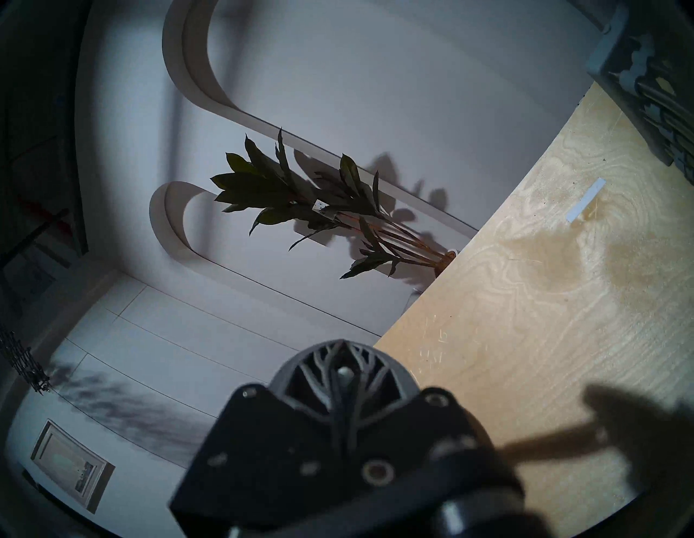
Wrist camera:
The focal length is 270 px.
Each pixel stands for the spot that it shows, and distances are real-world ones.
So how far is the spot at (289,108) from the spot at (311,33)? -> 1.3 feet
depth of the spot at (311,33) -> 3.9 feet
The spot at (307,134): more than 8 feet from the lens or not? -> no
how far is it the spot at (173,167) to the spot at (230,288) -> 3.3 feet
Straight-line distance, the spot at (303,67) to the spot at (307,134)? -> 1.2 feet
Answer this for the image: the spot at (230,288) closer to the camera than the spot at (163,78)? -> no
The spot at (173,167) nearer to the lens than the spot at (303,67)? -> no
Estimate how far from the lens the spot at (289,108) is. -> 4.7 feet
